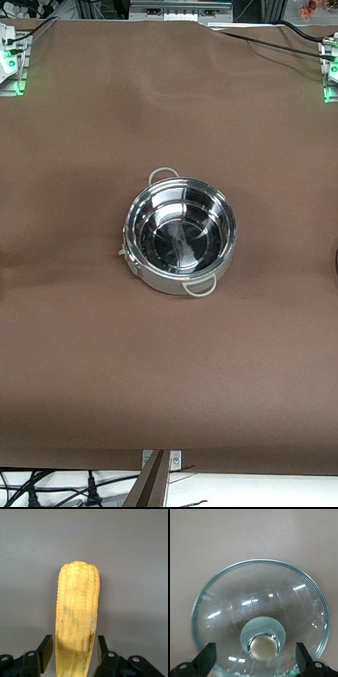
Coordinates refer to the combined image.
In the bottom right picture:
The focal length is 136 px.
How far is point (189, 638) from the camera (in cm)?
23.9
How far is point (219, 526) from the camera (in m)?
0.208
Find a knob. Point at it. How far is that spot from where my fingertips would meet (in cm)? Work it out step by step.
Where the fingertips would meet: pixel (256, 645), depth ≈ 16.4 cm
Knob: pixel (263, 647), depth ≈ 17.8 cm
Forward = object depth - fingertip depth = 17.8 - 16.4 = 1.4 cm
Right of the fingertips ≈ 0.9 cm
Down from the fingertips ≈ 0.8 cm
Distance = √(forward² + right² + down²) = √(1.4² + 0.9² + 0.8²) = 1.8 cm
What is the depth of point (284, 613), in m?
0.233
